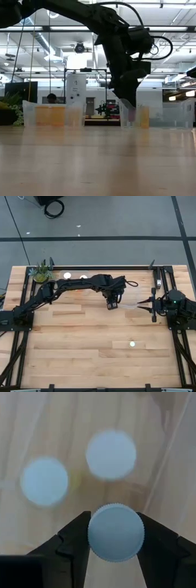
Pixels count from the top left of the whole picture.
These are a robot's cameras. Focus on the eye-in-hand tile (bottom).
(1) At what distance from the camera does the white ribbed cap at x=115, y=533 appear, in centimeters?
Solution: Roughly 7.5 centimeters.
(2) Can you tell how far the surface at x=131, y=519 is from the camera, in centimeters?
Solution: That's 7.6 centimeters.
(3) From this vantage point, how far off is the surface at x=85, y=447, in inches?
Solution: 6.1 inches, roughly.
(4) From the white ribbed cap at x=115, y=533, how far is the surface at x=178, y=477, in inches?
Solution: approx 4.0 inches
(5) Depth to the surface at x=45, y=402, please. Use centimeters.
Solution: Somewhere near 15.6 centimeters.
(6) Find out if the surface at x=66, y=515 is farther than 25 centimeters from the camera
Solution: nope
